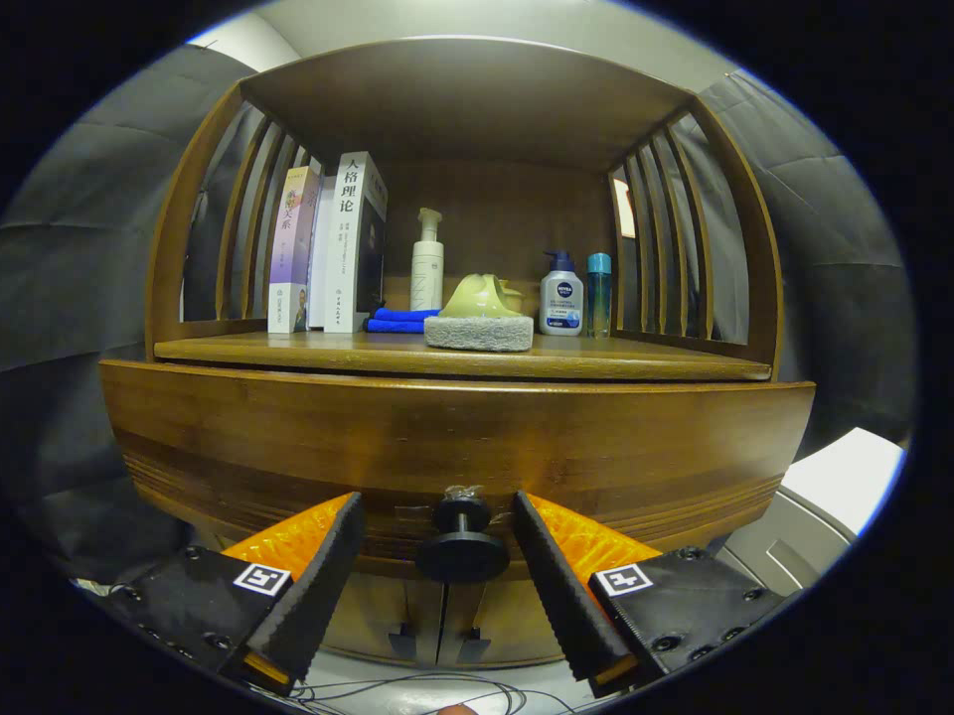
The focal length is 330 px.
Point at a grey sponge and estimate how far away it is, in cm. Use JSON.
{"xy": [467, 334], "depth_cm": 19.7}
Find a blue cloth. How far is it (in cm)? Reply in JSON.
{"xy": [380, 326], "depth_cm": 35.3}
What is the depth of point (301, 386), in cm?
14.3
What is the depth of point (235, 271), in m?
0.31
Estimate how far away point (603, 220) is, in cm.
48.8
